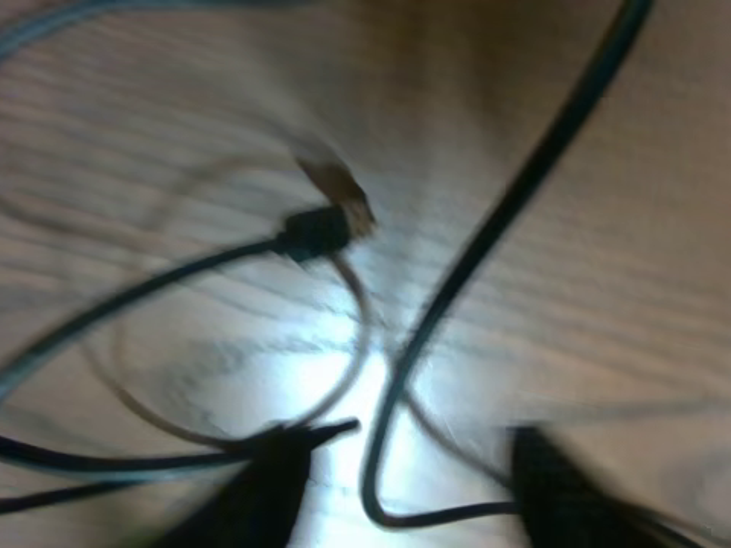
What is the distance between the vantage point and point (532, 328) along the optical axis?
0.557 feet

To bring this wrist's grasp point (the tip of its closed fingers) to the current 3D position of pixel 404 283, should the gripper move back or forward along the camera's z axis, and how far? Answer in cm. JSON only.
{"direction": "forward", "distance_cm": 7.1}

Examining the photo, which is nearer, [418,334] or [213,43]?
[213,43]

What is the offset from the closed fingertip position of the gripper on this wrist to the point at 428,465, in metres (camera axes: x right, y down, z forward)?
(0.017, 0.042, 0.099)

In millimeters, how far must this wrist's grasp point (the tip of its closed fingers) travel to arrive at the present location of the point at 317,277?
82

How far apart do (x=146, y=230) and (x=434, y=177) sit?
0.092 m

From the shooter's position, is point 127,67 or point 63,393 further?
point 63,393

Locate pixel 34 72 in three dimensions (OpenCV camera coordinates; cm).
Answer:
(-9.2, -5.6, 14.6)

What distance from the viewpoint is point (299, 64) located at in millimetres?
142

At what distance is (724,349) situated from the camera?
170 mm

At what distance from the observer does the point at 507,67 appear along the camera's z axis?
0.458ft

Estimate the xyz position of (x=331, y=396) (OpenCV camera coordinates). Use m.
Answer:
(-0.012, 0.045, 0.183)

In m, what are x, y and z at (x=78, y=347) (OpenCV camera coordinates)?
(-0.098, 0.025, 0.179)

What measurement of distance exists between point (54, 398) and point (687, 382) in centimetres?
23.4

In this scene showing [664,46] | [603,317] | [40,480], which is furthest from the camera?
[40,480]

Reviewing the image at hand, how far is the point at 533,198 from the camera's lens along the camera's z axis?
0.153m

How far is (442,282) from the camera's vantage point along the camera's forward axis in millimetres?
165

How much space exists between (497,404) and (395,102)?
0.373 ft

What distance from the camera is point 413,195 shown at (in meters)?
0.154

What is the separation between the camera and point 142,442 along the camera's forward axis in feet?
0.634

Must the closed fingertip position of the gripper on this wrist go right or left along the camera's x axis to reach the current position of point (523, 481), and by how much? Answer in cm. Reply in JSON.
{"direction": "right", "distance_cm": 1.9}

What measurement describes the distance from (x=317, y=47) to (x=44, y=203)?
9.6 centimetres

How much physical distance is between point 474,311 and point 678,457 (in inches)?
4.38

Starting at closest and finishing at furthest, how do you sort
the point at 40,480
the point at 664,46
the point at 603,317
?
the point at 664,46, the point at 603,317, the point at 40,480

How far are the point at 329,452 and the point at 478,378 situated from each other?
0.213ft

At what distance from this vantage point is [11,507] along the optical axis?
8.16 inches
